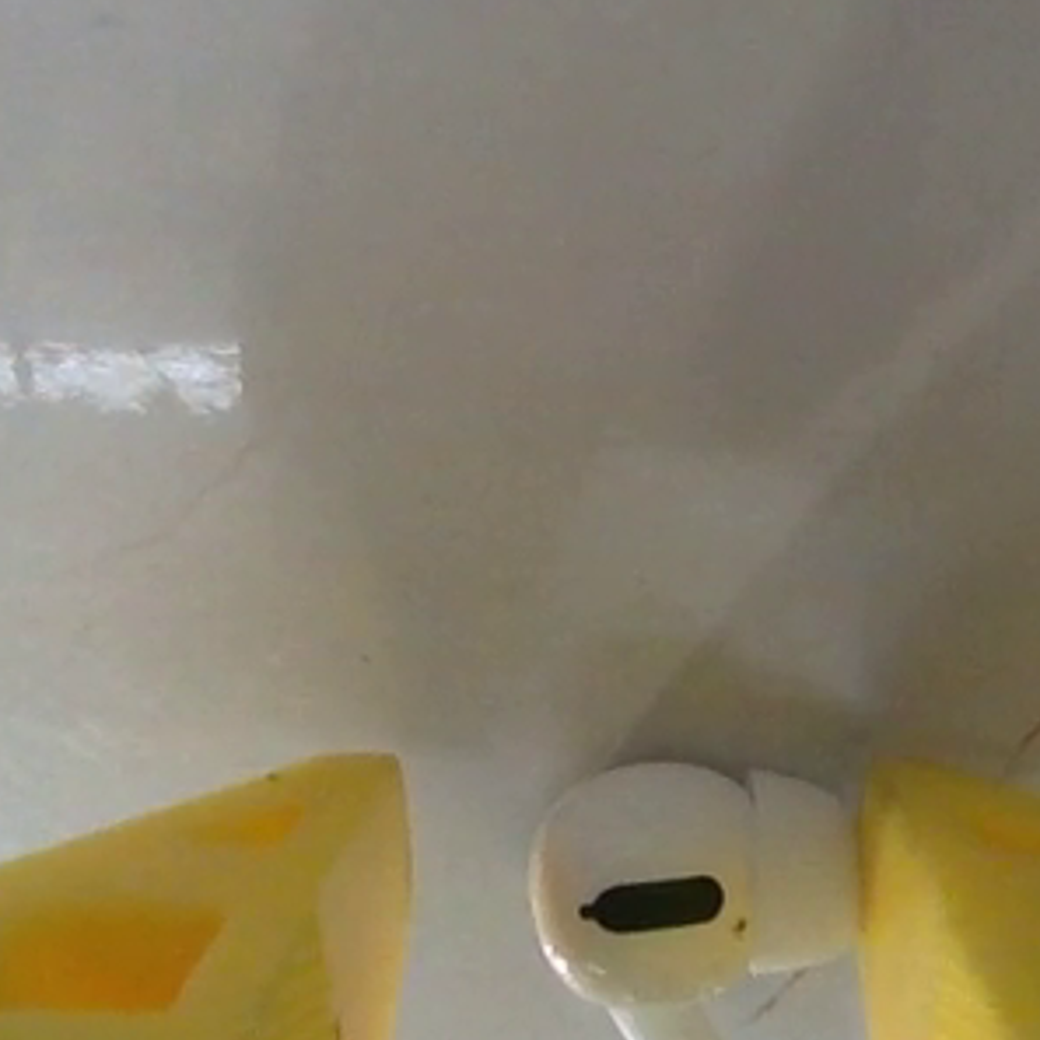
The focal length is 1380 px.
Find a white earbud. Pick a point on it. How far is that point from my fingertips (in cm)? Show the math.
Where the fingertips would meet: at (632, 822), depth ≈ 9.4 cm
White earbud: at (681, 887), depth ≈ 8.8 cm
Forward = object depth - fingertip depth = 8.8 - 9.4 = -0.6 cm
Right of the fingertips ≈ 0.3 cm
Down from the fingertips ≈ 0.2 cm
Total distance = sqrt(forward^2 + right^2 + down^2) = sqrt((-0.6)^2 + 0.3^2 + 0.2^2) = 0.7 cm
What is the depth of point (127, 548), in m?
0.093
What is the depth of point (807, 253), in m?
0.076
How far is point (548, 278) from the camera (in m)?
0.078
